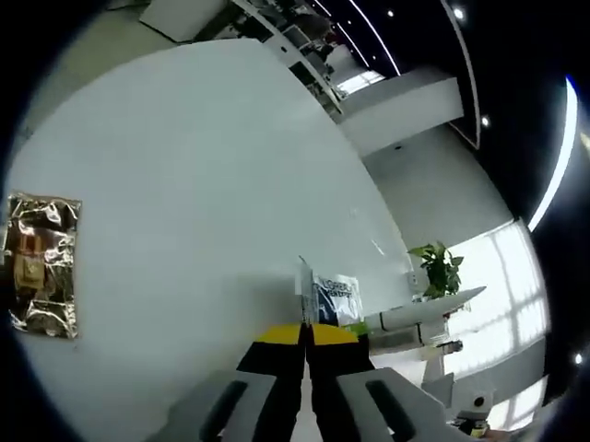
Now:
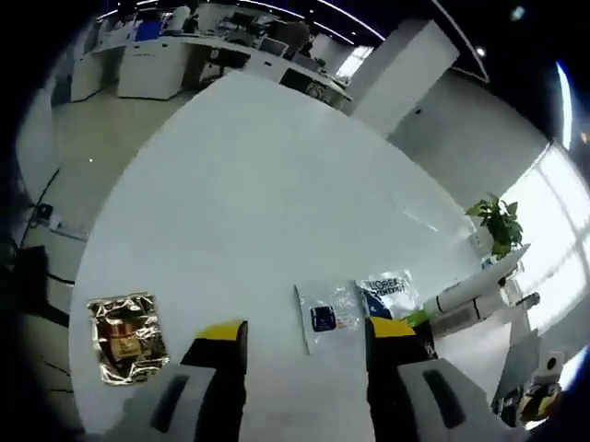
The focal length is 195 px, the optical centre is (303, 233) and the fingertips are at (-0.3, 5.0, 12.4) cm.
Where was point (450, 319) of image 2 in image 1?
[391, 338]
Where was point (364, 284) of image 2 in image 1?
[317, 279]
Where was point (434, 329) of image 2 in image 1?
[371, 344]
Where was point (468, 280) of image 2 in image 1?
[413, 306]
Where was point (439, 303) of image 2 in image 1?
[382, 320]
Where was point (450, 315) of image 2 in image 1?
[391, 334]
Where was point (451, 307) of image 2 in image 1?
[394, 326]
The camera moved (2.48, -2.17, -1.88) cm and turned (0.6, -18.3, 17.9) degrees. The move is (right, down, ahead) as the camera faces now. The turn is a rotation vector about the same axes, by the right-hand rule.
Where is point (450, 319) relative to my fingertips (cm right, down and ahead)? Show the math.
In image 1: (391, 338)
Lens distortion: too large to triangulate
Estimated depth ≈ 17.9 cm
Right of the camera ≈ 18.8 cm
Down from the camera ≈ 11.1 cm
From the fingertips = (right, down, depth) − fingertips = (18.8, 11.1, 17.9) − (-0.3, 5.0, 12.4) = (19.1, 6.1, 5.5) cm
If I closed now, would that point be between the fingertips? no
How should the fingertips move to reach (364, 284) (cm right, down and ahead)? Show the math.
In image 1: (317, 279)
Lens distortion: too large to triangulate
Estimated depth ≈ 20.4 cm
Right of the camera ≈ 6.7 cm
Down from the camera ≈ 5.7 cm
From the fingertips = (right, down, depth) − fingertips = (6.7, 5.7, 20.4) − (-0.3, 5.0, 12.4) = (7.0, 0.7, 8.0) cm
If I closed now, would that point be between the fingertips? no
